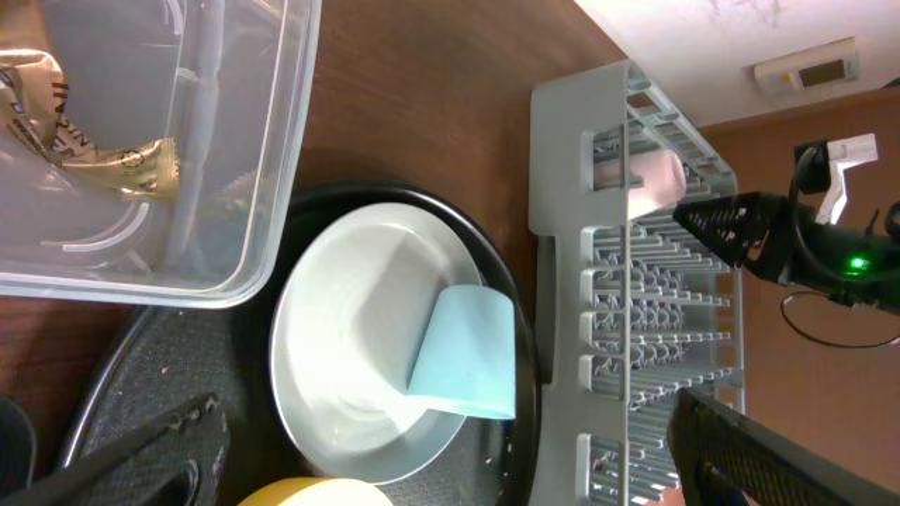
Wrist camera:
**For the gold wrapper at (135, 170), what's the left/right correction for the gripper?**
That's 13.2 cm left.

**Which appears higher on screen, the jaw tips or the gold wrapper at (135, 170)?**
In the image, the gold wrapper at (135, 170) appears higher than the jaw tips.

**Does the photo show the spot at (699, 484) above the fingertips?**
No.

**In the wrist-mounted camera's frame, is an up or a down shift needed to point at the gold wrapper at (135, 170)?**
Move the hand up.

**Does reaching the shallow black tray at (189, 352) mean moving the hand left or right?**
Easy: left.

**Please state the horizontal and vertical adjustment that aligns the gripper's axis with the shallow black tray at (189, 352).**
The gripper should go 13.6 cm left and 7.8 cm down.

